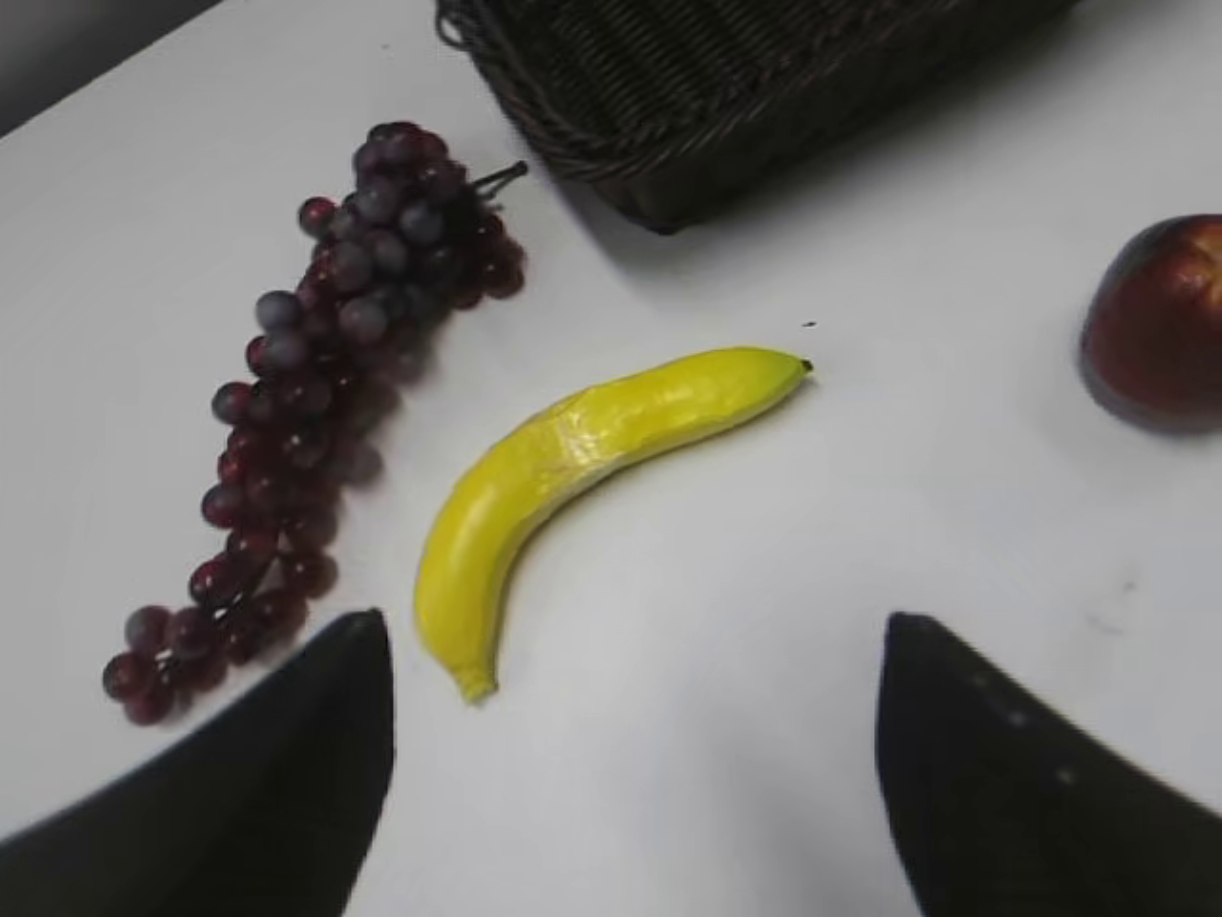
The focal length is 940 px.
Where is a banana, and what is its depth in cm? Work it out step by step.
Pixel: (625, 421)
Edge pixels: (422, 640), (709, 351)
Span in pixels = sqrt((709 - 422)^2 + (640 - 351)^2) = 407 px
Actual span: about 15.4 cm
Distance = focal length * actual span / span in pixels = 940 * 15.4 / 407 = 35.6 cm
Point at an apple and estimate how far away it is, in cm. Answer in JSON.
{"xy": [1152, 335], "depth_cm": 31.8}
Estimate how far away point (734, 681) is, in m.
0.351
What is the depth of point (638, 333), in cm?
40.6
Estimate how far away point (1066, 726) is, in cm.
9.1
